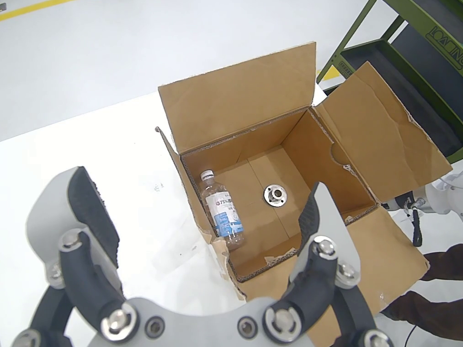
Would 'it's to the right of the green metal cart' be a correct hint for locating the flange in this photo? No
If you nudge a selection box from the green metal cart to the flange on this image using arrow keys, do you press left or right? Left
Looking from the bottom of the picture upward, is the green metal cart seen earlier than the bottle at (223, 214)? No
